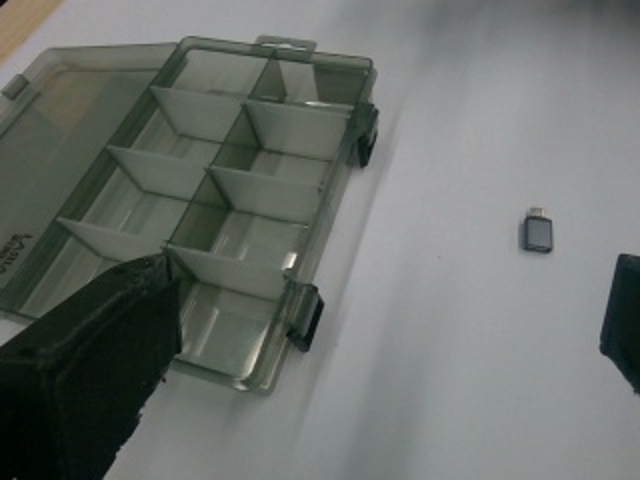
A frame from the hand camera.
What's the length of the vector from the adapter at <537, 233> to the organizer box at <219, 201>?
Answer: 176 millimetres
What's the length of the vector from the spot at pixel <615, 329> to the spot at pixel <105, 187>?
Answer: 262 millimetres
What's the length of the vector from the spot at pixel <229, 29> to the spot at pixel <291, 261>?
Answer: 227 millimetres
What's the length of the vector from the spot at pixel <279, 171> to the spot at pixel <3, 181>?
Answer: 185 millimetres
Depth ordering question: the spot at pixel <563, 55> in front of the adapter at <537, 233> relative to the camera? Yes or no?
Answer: No
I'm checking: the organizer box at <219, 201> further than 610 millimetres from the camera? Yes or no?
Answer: No
